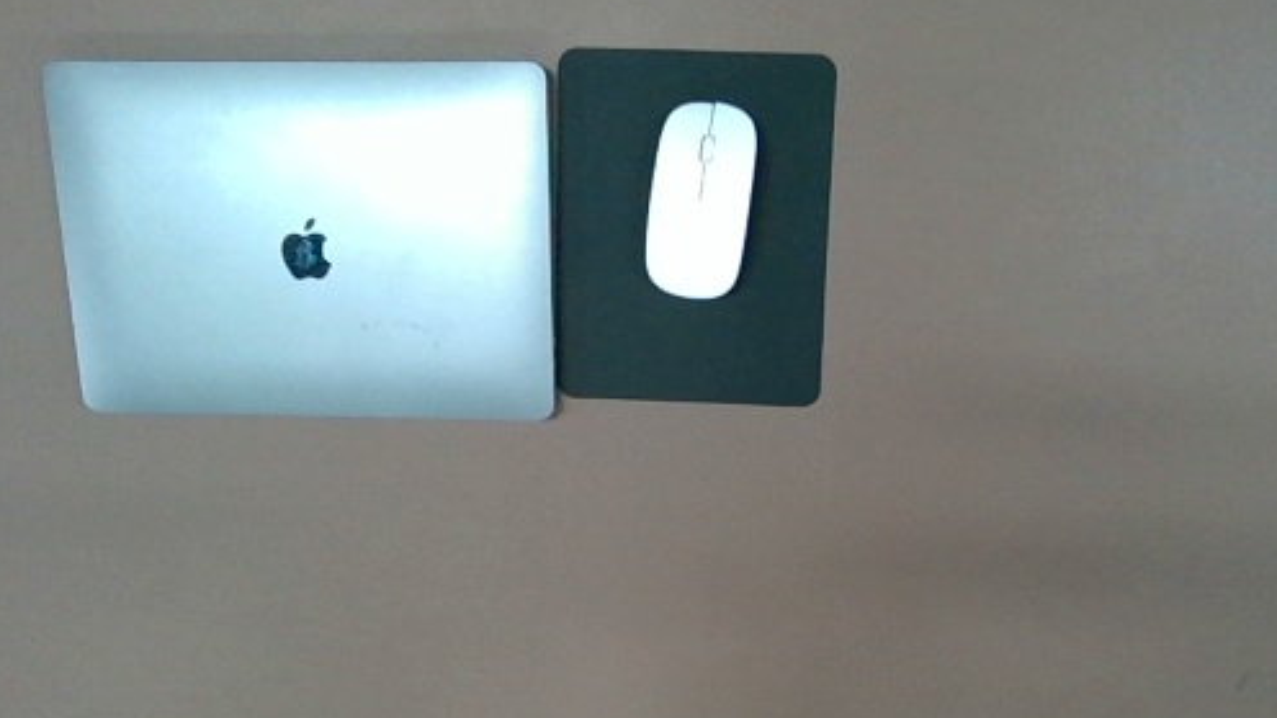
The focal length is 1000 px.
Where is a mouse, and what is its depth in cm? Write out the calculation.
Position in the image: (711, 142)
Endpoints: (688, 296), (712, 102)
Size in the image = √((712 − 688)² + (296 − 102)²) = 195 px
Physical size ≈ 11.3 cm
Distance from the camera = focal length × physical size / size in the image = 1000 × 11.3 / 195 = 57.9 cm
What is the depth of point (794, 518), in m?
0.639
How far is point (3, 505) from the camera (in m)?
0.651
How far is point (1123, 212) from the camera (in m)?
0.596
